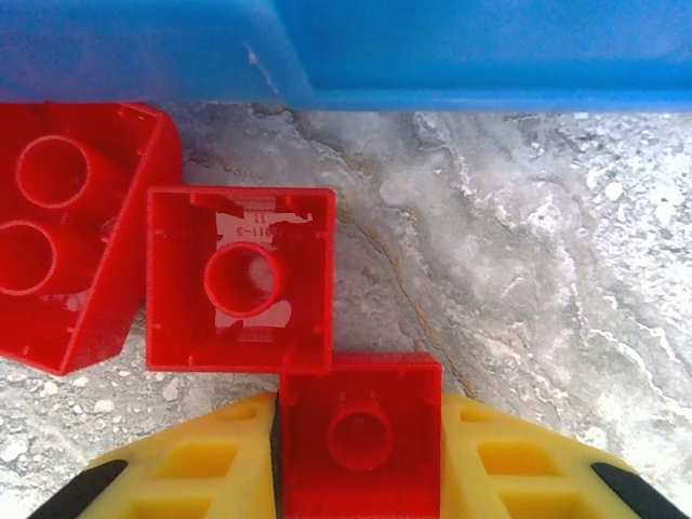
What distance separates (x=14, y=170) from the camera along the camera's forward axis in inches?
2.92

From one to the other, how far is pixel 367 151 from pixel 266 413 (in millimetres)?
59

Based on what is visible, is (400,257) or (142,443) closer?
(142,443)

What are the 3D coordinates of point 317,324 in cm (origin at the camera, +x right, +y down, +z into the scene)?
(-0.7, 1.3, 8.4)

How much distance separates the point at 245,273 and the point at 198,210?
0.050 ft

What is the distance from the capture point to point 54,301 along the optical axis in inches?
3.14

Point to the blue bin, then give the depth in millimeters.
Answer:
(433, 54), 58 millimeters

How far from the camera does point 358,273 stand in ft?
0.31

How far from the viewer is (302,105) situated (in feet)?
0.23

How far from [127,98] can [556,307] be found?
0.316 ft

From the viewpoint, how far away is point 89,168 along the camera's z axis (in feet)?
0.24

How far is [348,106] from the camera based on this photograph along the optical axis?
0.232 feet

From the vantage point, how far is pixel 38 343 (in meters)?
0.07

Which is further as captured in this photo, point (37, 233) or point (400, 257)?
point (400, 257)

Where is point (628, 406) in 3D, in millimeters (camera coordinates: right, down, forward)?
(65, 34, 98)

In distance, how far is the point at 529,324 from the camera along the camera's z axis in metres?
0.10

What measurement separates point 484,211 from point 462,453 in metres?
0.05

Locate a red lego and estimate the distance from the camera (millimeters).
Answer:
(360, 438), 84 millimeters
